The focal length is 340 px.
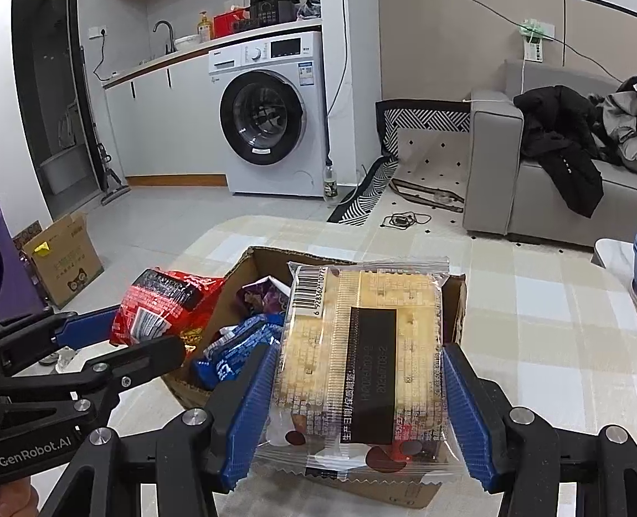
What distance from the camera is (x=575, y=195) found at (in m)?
0.974

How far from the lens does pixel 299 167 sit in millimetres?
1764

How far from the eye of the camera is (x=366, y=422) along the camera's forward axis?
3.86 inches

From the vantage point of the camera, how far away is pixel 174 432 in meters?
0.067

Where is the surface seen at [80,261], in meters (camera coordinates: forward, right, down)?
(1.277, -1.102, 0.006)

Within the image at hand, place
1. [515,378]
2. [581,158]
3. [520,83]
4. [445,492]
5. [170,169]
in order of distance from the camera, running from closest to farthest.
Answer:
[445,492]
[515,378]
[581,158]
[520,83]
[170,169]

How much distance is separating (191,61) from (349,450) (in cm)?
211.8

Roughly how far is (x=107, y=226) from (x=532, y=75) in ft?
9.122

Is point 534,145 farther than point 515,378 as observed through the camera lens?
Yes

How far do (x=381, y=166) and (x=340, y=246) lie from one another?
1637 millimetres

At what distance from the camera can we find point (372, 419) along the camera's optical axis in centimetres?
9.8

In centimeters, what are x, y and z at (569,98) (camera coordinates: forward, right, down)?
(104.8, 105.9, -71.3)

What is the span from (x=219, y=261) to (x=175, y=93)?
1.823 metres

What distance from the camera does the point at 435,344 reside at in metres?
0.110

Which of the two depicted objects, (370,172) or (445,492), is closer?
(445,492)

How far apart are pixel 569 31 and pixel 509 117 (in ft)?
3.891

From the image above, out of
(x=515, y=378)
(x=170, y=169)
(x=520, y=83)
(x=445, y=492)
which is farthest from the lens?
(x=170, y=169)

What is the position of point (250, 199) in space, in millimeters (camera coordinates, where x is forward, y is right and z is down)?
(1963, -408, -347)

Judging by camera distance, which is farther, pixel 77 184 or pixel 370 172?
pixel 77 184

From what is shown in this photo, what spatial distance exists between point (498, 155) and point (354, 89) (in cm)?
77.2

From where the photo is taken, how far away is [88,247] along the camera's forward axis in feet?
4.301

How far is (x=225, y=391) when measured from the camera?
0.282ft

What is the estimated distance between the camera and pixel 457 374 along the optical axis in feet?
0.293
